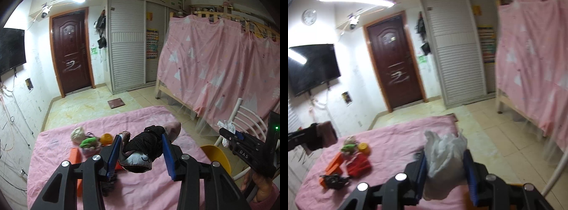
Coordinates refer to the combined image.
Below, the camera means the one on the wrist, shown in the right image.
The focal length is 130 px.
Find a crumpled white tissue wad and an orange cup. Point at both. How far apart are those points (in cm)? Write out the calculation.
Crumpled white tissue wad: at (443, 156), depth ≈ 9.6 cm
Orange cup: at (364, 147), depth ≈ 31.5 cm
Offset across the image ≈ 23.7 cm
Depth offset = 31.5 - 9.6 = 21.9 cm
Distance = √(offset across the image² + depth offset²) = √(23.7² + 21.9²) = 32.3 cm
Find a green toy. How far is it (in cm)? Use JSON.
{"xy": [348, 147], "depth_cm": 30.6}
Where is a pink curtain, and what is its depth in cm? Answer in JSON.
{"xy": [548, 63], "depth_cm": 76.0}
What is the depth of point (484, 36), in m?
1.748
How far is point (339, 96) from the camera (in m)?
1.368
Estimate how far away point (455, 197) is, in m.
0.184
